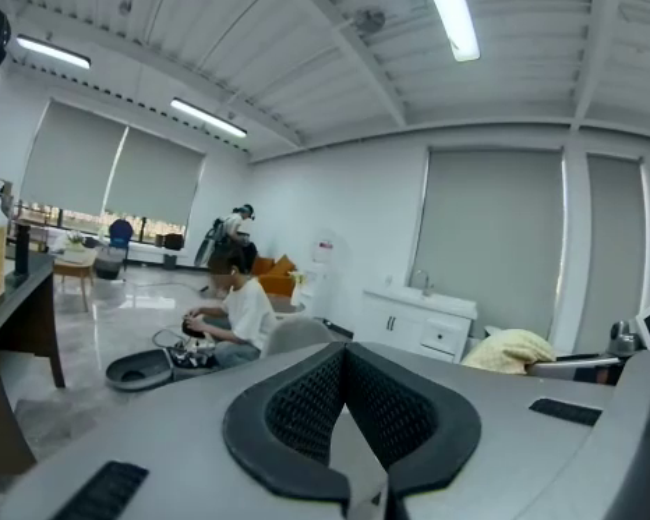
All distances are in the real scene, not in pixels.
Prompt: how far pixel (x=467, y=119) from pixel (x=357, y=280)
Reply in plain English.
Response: Measured point to point, pixel (x=467, y=119) and pixel (x=357, y=280) are 2.25 meters apart.

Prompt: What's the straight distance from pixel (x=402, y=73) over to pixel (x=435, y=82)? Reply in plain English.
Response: A string stretched from pixel (x=402, y=73) to pixel (x=435, y=82) would measure 0.35 meters.

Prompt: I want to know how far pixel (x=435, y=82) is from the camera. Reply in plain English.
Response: The camera depth at pixel (x=435, y=82) is 1.50 meters.

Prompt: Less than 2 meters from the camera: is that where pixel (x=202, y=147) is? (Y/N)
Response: N.

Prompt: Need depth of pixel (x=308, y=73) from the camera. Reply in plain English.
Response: The distance between the lens and pixel (x=308, y=73) is 1.78 meters.

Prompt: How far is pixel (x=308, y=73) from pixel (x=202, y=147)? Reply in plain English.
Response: Going straight from pixel (x=308, y=73) to pixel (x=202, y=147) covers 3.11 meters.

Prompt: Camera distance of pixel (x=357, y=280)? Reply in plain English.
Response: From the viewpoint of this photo, pixel (x=357, y=280) is 2.59 meters away.

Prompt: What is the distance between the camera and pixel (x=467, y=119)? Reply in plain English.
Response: The camera sees pixel (x=467, y=119) at a depth of 1.66 meters.

